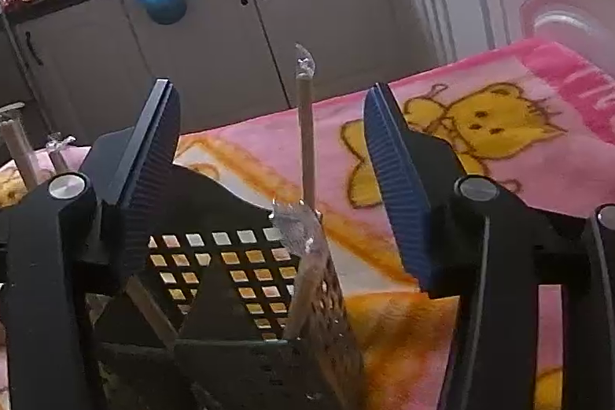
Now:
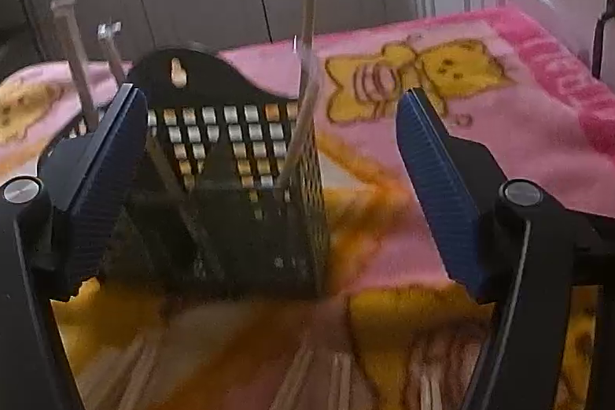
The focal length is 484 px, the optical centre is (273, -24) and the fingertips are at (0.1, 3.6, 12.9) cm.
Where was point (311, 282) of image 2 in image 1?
out of view
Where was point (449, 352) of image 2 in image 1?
out of view
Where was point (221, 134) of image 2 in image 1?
[213, 259]
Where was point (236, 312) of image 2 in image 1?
out of view
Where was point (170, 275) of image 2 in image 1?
out of view
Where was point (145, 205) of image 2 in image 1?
[126, 355]
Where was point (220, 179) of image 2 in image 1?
[219, 309]
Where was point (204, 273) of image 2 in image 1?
out of view
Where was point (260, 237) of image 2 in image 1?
[273, 372]
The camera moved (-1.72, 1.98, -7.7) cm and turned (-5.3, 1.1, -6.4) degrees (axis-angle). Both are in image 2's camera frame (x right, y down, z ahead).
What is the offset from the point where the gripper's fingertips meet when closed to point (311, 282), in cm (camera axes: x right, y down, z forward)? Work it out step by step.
In image 1: out of view, so can't triangulate
Depth ≈ 25.9 cm
Right of the camera ≈ 2.4 cm
Down from the camera ≈ 19.2 cm
Offset = (right, down, depth) - fingertips = (2.4, 19.2, 25.9) - (0.1, 3.6, 12.9) = (2.3, 15.6, 13.0) cm
Is that point where the fingertips would close? no
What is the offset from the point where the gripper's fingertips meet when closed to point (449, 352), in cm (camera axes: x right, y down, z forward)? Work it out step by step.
In image 1: out of view, so can't triangulate
Depth ≈ 19.9 cm
Right of the camera ≈ 10.0 cm
Down from the camera ≈ 21.4 cm
Offset = (right, down, depth) - fingertips = (10.0, 21.4, 19.9) - (0.1, 3.6, 12.9) = (9.9, 17.8, 7.0) cm
Is that point where the fingertips would close? no
